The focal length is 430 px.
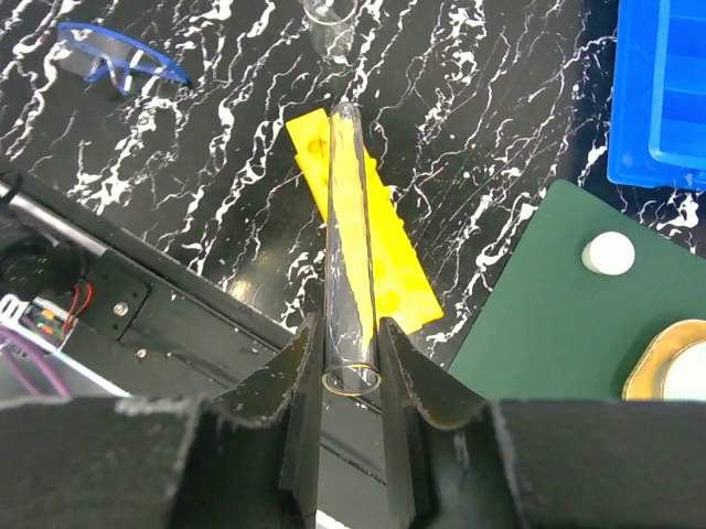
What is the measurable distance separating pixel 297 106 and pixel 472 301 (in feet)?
1.001

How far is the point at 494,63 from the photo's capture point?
0.516 metres

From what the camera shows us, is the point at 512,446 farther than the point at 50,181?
No

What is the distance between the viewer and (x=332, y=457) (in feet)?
1.514

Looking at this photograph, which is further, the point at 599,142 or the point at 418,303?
the point at 599,142

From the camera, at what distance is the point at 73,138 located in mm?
505

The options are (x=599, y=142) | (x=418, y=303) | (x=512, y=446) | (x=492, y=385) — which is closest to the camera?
(x=512, y=446)

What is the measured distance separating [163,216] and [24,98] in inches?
8.89

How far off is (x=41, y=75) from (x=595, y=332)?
2.339 feet

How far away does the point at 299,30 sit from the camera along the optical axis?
521mm

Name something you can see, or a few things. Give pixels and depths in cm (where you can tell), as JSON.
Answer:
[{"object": "yellow rack", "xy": [399, 276], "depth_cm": 42.6}, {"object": "clear glass test tube", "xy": [351, 209]}, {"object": "dark green mat", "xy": [530, 309], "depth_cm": 48.1}]

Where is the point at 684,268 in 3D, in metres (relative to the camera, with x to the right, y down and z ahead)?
(0.372, -0.001, 0.486)

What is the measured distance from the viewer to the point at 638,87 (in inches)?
17.84

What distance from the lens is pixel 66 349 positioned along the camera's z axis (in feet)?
1.556

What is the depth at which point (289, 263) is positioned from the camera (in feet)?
1.604

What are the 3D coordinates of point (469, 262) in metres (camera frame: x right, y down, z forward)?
(0.127, -0.007, 0.489)

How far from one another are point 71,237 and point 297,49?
0.344 m

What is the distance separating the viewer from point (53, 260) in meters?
0.401
